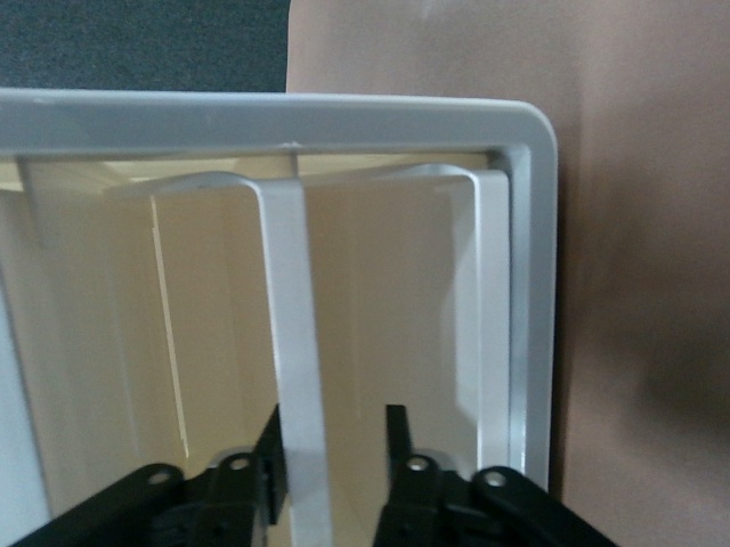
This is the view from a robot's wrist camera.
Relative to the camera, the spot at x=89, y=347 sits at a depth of 0.14 metres.
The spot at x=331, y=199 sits 0.27 metres from the camera.
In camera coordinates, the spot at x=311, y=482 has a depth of 0.13 metres.
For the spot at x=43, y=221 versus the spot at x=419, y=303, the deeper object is the spot at x=419, y=303.
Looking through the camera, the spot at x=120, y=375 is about 0.18 metres away.
